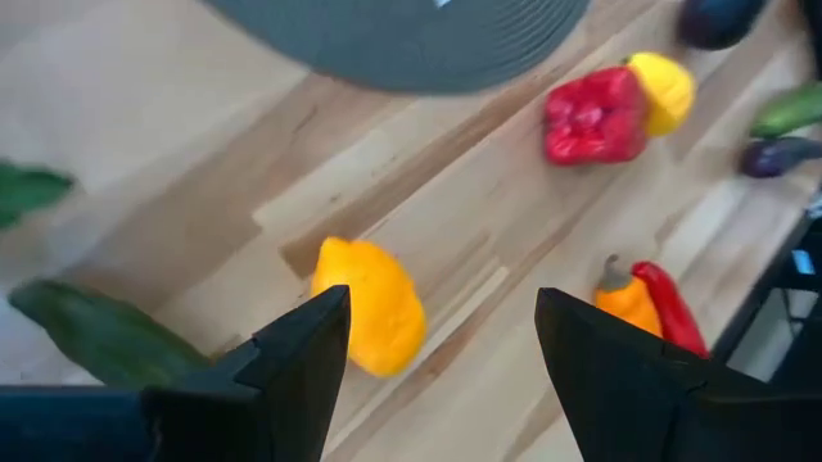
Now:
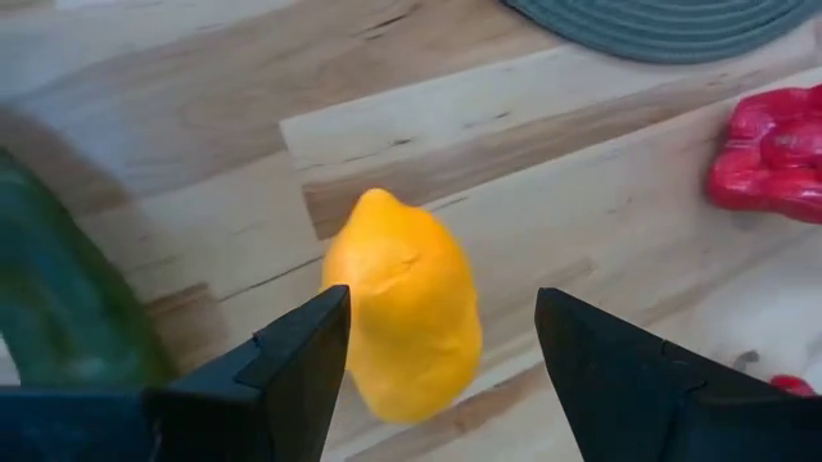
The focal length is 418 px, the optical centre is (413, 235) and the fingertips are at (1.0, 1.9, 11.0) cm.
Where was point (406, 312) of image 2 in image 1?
[372, 308]
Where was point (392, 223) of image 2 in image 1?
[345, 257]
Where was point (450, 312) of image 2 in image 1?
[396, 300]
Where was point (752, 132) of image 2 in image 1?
[560, 115]
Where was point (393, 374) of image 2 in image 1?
[376, 344]
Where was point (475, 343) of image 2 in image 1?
[419, 314]
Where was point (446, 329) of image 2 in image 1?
[397, 310]
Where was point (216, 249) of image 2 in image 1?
[236, 309]
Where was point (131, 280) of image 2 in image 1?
[192, 346]
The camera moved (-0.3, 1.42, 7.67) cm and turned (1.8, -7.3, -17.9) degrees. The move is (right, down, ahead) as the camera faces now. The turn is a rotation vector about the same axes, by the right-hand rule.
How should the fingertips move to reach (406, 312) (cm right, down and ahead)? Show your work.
Same point in image 1: (372, 308)
Lens distortion: small
Corrected for the turn = (372, 308) rotated by (-1.8, 7.3, 17.9) degrees = (402, 313)
Shift in x = 402 - 406 = -4 px, too small to triangulate
Depth by eye ≈ 12.0 cm
Right of the camera = (x - centre x) · depth / focal length = (406 - 413) · 12.0 / 418 = -0.2 cm
Down from the camera = (y - centre y) · depth / focal length = (312 - 235) · 12.0 / 418 = 2.2 cm
From the fingertips = (right, down, depth) - fingertips = (-0.2, 2.2, 12.0) - (1.0, 1.9, 11.0) = (-1.2, 0.3, 1.0) cm
Would the fingertips close on that exact spot? maybe
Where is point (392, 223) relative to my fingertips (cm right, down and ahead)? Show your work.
Same point in image 1: (345, 257)
Lens distortion: small
Corrected for the turn = (345, 257) rotated by (-1.8, 7.3, 17.9) degrees = (393, 256)
Shift in y = 256 - 223 = 33 px
Pixels from centre = 256 - 235 = 21 px
Depth = (focal length · move down - pixels from centre · move ahead) / shift = (418 · 1.42 - 21 · 7.67) / 33 = (593.56 - 161.07) / 33 = 432.49 / 33 = 13.1 cm
Right of the camera = (x - centre x) · depth / focal length = (392 - 413) · 13.1 / 418 = -0.7 cm
Down from the camera = (y - centre y) · depth / focal length = (223 - 235) · 13.1 / 418 = -0.4 cm
From the fingertips = (right, down, depth) - fingertips = (-0.7, -0.4, 13.1) - (1.0, 1.9, 11.0) = (-1.7, -2.3, 2.1) cm
Would the fingertips close on that exact spot? no
